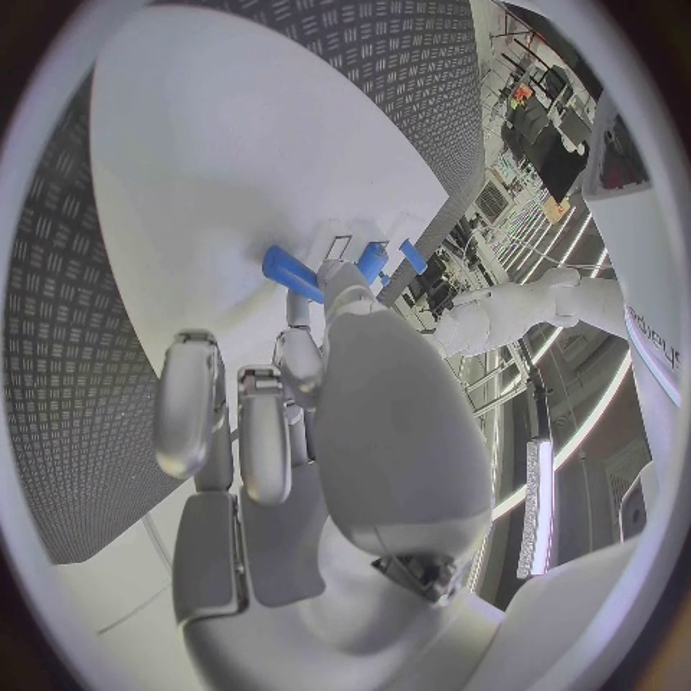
Q1. Between point (389, 167) and point (493, 445), what's the distance? Use inches. Answer in JSON.
A1. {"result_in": 119.9}

Q2. depth from camera for point (326, 255)
Use inches. Answer in JSON.
A2. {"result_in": 4.6}

Q3. Estimate depth: point (493, 445). Use inches. Answer in JSON.
A3. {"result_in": 79.0}

Q4. Camera distance of point (349, 236)? Use inches. Answer in JSON.
A4. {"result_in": 4.7}

